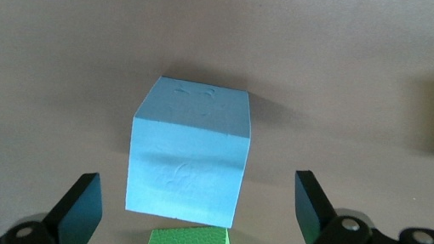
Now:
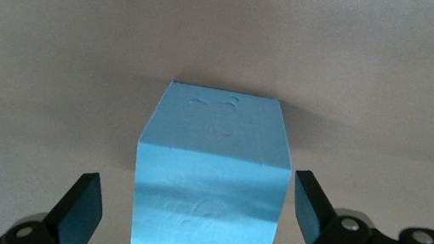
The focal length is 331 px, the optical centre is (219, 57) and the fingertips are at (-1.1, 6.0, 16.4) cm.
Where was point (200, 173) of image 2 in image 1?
[181, 142]
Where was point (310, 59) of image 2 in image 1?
[272, 58]
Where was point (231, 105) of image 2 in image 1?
[208, 95]
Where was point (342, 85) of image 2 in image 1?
[298, 79]
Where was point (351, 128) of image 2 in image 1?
[307, 116]
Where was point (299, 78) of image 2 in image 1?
[263, 74]
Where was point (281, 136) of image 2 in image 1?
[245, 116]
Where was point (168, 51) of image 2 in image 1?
[157, 51]
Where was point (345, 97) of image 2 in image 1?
[301, 89]
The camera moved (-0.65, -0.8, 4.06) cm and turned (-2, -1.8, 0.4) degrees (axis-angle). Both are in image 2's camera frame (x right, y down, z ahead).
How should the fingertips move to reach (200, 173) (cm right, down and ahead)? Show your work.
In image 1: (181, 142)
Lens distortion: small
With the camera's turn undone = (181, 142) rotated by (2, 1.8, -0.4) degrees = (192, 130)
Disparity in y = 130 - 173 = -43 px
Pixels from centre = 130 - 57 = 73 px
Depth = (focal length · move down - pixels from centre · move ahead) / disparity = (331 · (-0.8) - 73 · 4.06) / (-43) = (-264.8 - 296.38) / (-43) = -561.18 / (-43) = 13.1 cm
Right of the camera = (x - centre x) · depth / focal length = (200 - 219) · 13.1 / 331 = -0.8 cm
Down from the camera = (y - centre y) · depth / focal length = (173 - 57) · 13.1 / 331 = 4.6 cm
From the fingertips = (right, down, depth) - fingertips = (-0.8, 4.6, 13.1) - (-1.1, 6.0, 16.4) = (0.3, -1.4, -3.3) cm
Would closing now pinch that exact spot? maybe
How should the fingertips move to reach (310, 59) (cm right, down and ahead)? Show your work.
In image 1: (272, 58)
Lens distortion: small
With the camera's turn undone = (272, 58) rotated by (2, 1.8, -0.4) degrees = (283, 46)
Disparity in x = 283 - 310 = -27 px
Pixels from centre = 283 - 219 = 64 px
Depth = (focal length · move right - pixels from centre · move ahead) / disparity = (331 · (-0.65) - 64 · 4.06) / (-27) = (-215.15 - 259.84) / (-27) = -474.99 / (-27) = 17.6 cm
Right of the camera = (x - centre x) · depth / focal length = (310 - 219) · 17.6 / 331 = 4.8 cm
Down from the camera = (y - centre y) · depth / focal length = (59 - 57) · 17.6 / 331 = 0.1 cm
From the fingertips = (right, down, depth) - fingertips = (4.8, 0.1, 17.6) - (-1.1, 6.0, 16.4) = (5.9, -5.9, 1.2) cm
Would closing now pinch that exact spot? no
